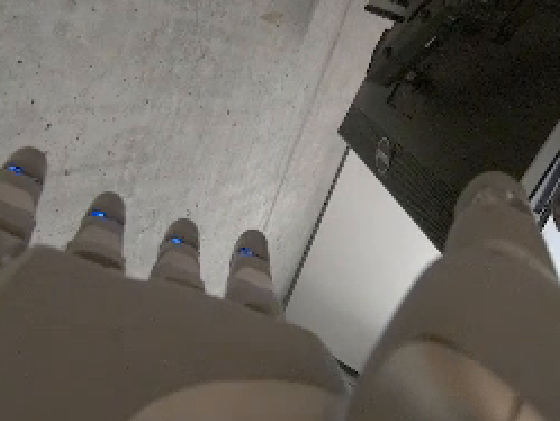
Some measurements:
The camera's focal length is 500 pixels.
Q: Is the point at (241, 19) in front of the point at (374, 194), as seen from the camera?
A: yes
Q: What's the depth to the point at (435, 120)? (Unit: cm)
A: That's 79.7 centimeters.
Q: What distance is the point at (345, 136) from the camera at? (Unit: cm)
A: About 109.3 centimeters.
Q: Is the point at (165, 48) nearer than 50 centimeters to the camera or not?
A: no
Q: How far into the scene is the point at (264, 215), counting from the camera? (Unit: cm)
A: 153.8 centimeters from the camera.
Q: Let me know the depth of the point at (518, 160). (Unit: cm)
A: Depth: 62.9 centimeters.
